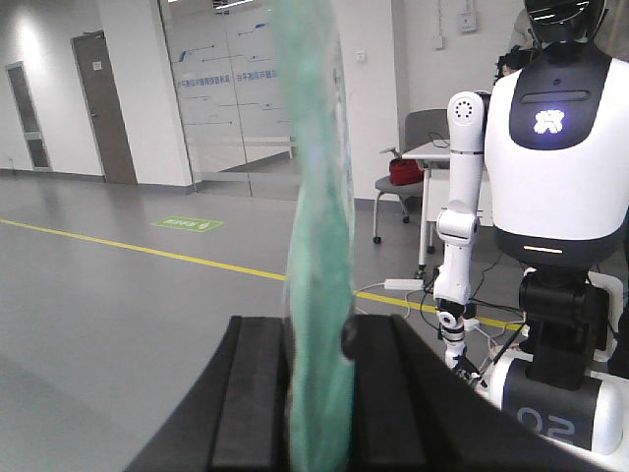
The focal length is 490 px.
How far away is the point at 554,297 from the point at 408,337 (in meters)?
1.180

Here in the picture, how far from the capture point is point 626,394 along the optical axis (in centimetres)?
122.0

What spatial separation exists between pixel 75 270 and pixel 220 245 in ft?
3.592

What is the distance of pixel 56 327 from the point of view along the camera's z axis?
281.2 centimetres

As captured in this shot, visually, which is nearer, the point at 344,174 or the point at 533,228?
the point at 344,174

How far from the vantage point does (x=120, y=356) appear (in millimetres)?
2435

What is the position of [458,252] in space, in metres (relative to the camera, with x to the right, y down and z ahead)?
(0.382, 0.087, 1.291)

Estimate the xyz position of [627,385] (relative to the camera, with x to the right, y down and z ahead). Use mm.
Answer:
(805, 429, 1256)

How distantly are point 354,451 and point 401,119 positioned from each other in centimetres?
406.7

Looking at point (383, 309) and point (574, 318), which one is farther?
point (383, 309)

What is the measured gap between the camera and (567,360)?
49.31 inches

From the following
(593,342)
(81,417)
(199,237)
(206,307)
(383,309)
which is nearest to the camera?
(593,342)

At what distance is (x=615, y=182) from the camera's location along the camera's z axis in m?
0.968

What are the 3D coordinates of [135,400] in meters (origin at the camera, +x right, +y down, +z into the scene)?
(-0.759, 0.768, 2.065)

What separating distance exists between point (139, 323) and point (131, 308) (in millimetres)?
238

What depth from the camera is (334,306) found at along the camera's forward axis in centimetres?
8.7

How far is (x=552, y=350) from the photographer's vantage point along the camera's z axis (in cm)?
128.3

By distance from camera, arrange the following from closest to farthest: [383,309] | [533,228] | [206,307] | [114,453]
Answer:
[533,228]
[114,453]
[383,309]
[206,307]

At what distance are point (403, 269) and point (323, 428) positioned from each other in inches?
119.17

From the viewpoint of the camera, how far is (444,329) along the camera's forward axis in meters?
1.380

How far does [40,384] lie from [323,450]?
103.36 inches

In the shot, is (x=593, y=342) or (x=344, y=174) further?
(x=593, y=342)

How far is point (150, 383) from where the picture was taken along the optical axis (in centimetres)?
217.1
